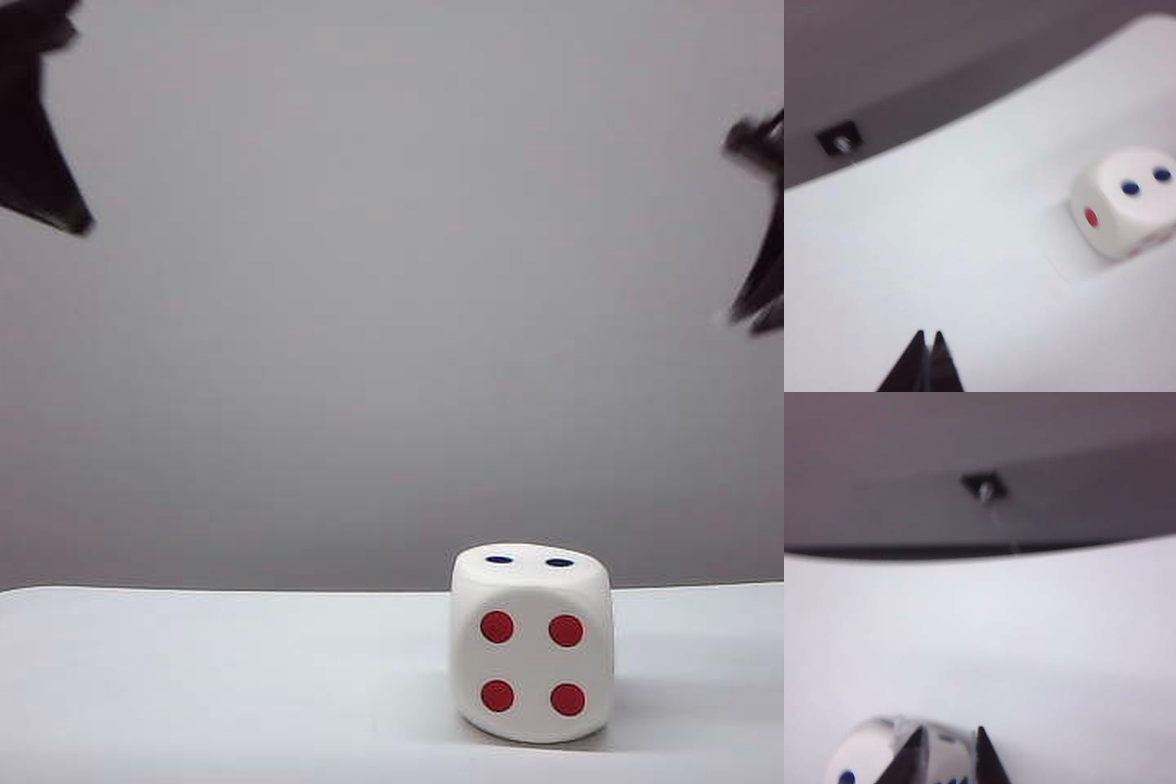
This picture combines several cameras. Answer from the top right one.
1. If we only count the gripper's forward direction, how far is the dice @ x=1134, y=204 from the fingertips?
0.199 metres.
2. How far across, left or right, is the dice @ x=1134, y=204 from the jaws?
0.146 metres to the right.
